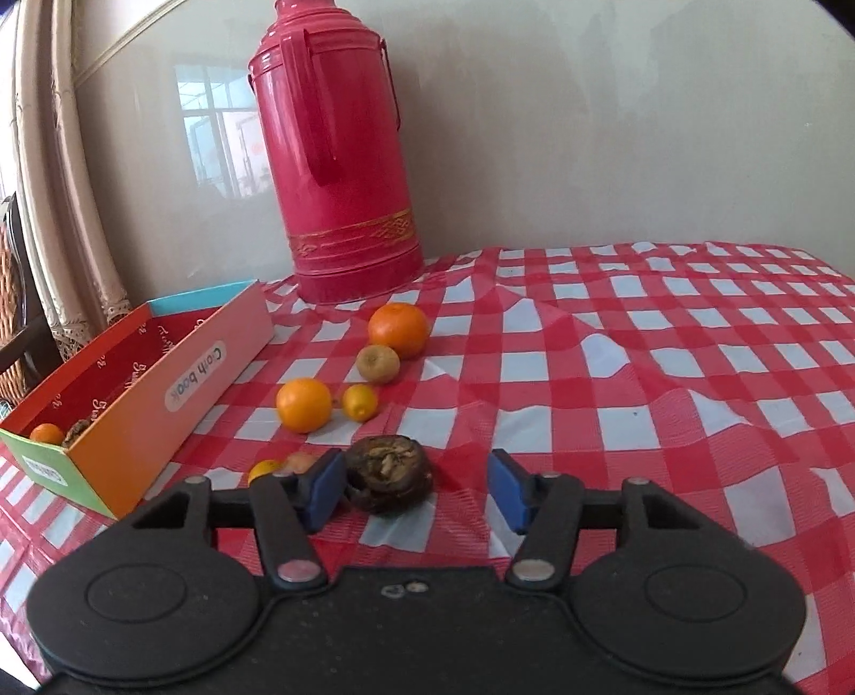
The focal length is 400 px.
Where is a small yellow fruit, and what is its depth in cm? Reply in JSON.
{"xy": [360, 399], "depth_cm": 21.4}
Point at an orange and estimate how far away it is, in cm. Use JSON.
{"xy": [399, 326], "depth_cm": 25.8}
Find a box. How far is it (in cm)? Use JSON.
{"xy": [149, 377], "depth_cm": 20.0}
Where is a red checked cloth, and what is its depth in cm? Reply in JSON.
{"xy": [699, 370], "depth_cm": 19.9}
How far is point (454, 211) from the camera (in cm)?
47.1
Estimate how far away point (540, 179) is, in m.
0.428
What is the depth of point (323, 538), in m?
0.153
